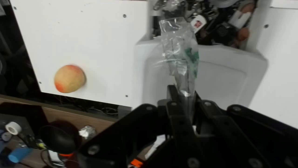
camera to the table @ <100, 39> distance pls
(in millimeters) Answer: About 430mm.
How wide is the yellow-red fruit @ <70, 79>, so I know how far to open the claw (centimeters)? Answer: About 8.2cm.
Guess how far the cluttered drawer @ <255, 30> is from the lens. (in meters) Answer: About 0.348m.
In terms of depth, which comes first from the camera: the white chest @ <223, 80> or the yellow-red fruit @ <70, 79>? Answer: The white chest.
